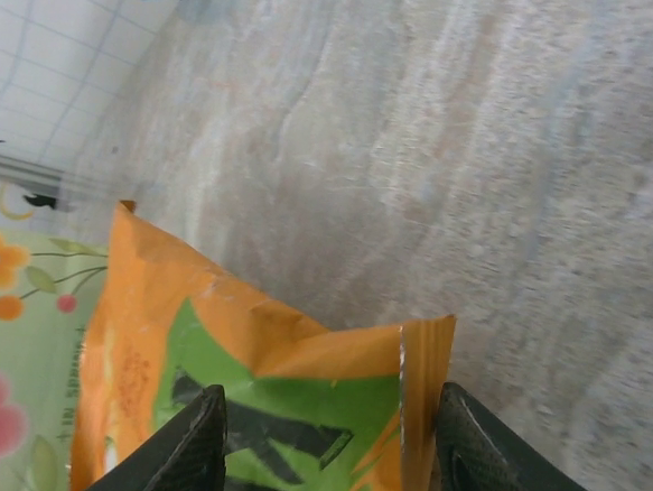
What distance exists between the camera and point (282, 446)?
0.351 feet

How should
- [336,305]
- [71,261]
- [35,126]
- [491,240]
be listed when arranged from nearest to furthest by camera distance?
[491,240] < [336,305] < [71,261] < [35,126]

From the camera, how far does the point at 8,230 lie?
297mm

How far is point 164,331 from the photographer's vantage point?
0.466 feet

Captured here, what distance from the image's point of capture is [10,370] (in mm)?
276

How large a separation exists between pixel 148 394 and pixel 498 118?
5.43 inches

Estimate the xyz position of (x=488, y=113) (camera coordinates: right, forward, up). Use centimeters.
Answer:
(4.7, 12.7, 3.8)

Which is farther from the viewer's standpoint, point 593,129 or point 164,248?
point 164,248

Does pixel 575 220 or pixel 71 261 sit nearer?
pixel 575 220

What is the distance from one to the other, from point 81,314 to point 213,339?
9.27 inches

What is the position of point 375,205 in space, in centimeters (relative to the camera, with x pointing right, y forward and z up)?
(1.7, 15.5, 1.4)

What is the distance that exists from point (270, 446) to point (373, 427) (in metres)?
0.027

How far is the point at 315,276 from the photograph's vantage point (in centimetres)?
17.4

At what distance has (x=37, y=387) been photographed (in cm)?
28.6

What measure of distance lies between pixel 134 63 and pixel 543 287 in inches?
22.02

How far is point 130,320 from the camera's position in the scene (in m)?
0.160

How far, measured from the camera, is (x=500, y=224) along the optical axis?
0.118 meters

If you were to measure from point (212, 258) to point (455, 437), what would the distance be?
0.190 m

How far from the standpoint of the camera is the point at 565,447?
0.096 m

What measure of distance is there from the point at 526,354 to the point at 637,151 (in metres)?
0.052

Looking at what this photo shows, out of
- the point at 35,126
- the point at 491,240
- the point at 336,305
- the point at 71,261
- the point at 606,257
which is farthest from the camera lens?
the point at 35,126

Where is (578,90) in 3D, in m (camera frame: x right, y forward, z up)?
(0.063, 0.108, 0.039)

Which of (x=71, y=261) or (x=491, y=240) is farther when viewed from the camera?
(x=71, y=261)
